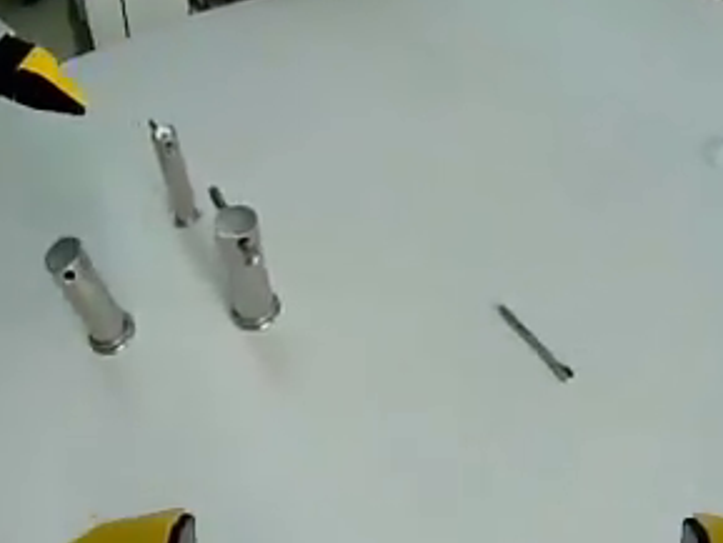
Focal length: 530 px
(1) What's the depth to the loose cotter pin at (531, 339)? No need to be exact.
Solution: 25 cm
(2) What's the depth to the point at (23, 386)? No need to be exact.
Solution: 23 cm
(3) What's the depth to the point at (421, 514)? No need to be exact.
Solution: 20 cm
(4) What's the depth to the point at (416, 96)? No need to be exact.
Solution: 39 cm
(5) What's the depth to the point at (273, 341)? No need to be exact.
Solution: 25 cm
